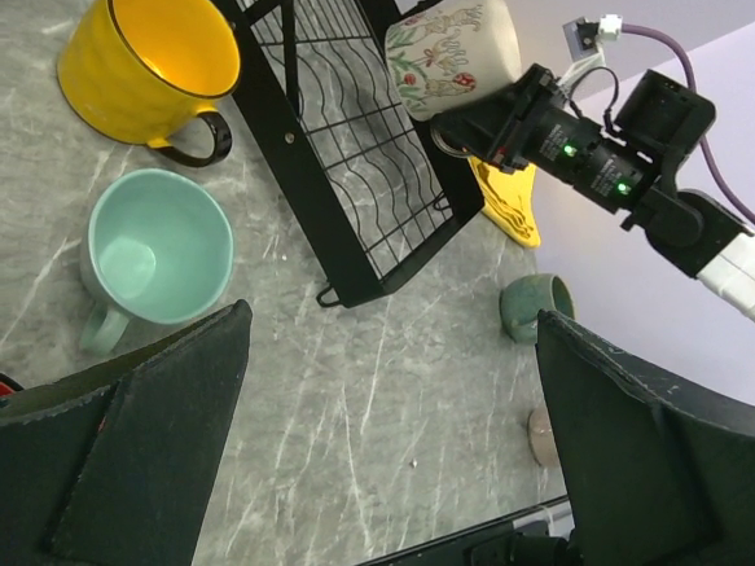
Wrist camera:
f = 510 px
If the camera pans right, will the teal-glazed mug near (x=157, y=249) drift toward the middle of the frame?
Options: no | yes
no
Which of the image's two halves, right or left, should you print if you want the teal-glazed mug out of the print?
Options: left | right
right
